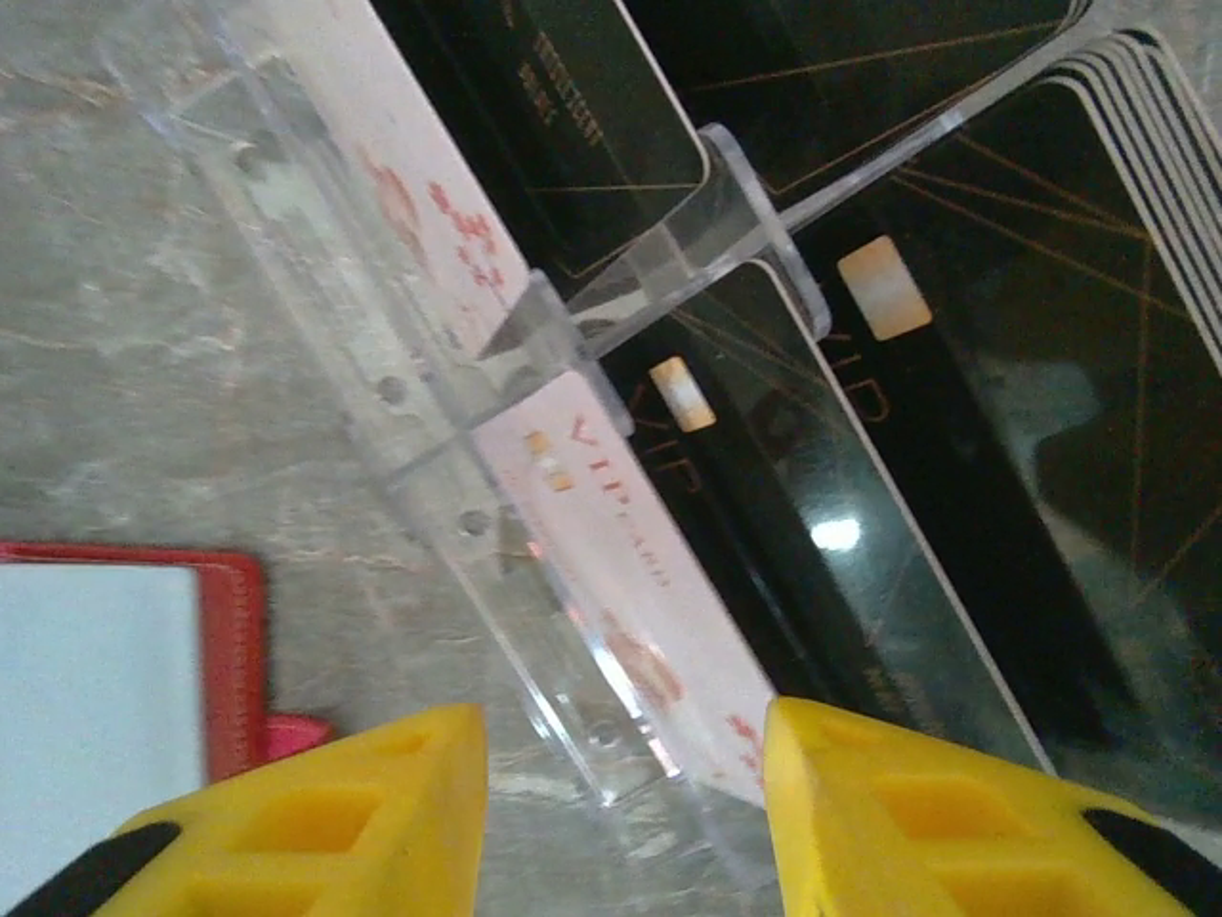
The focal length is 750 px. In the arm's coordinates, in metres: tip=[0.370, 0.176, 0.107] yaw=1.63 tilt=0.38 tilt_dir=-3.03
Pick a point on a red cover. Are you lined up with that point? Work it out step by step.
Red cover: at (231, 577)
Spot straight below the gripper: (626, 628)
Offset right in the image ≈ -0.095 m
Offset up in the image ≈ -0.001 m
Image right, in the arm's axes = (cos(yaw), sin(yaw)) = (cos(1.63), sin(1.63)) = (-0.059, 0.998)
Image up, in the arm's axes = (-sin(yaw), cos(yaw)) = (-0.998, -0.059)
Move = offset right × image right + offset up × image up = -0.095 × (-0.059, 0.998) + (-0.001) × (-0.998, -0.059) = (0.007, -0.095) m
Goal = tip + move = (0.370, 0.176) + (0.007, -0.095) = (0.377, 0.081) m
Length of the move = √(0.007² + (-0.095)²) = 0.095 m
Lined up (within 0.02 m)? 0.095 ≥ 0.02, so no
